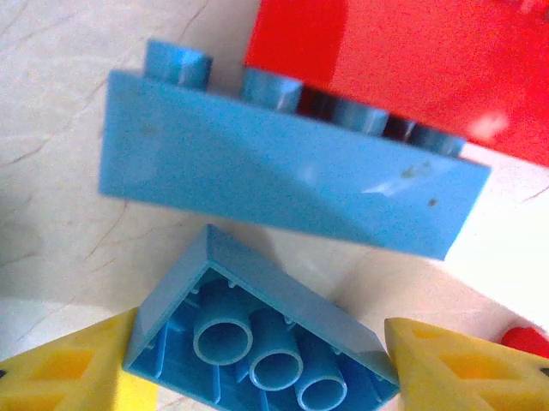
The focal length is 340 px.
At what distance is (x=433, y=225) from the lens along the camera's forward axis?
60 millimetres

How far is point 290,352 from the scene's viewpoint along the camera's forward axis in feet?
0.250

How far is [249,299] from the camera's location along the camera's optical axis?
0.088 metres

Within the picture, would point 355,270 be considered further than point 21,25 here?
Yes

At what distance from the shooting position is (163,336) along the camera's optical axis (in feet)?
0.259

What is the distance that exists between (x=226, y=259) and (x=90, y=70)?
2.01 inches

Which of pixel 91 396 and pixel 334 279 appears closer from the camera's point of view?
pixel 91 396

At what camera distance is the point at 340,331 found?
0.082 metres

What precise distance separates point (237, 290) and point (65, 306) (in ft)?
0.170

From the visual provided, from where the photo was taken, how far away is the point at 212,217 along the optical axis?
0.089 m

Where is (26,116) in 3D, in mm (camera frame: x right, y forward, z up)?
(-55, 75, 20)

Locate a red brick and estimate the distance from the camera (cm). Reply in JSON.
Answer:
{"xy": [412, 68], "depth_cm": 4.9}

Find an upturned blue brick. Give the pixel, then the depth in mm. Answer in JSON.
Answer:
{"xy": [257, 342], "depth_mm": 80}

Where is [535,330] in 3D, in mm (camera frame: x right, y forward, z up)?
(89, 111, -42)

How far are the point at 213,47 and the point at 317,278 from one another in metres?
0.068

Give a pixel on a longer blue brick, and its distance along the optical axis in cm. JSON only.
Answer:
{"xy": [283, 180], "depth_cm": 5.4}

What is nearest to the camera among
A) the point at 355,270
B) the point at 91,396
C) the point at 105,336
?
the point at 91,396

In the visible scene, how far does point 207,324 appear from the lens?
73 millimetres

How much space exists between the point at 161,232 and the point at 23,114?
4.1 cm

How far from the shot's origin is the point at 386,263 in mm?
101
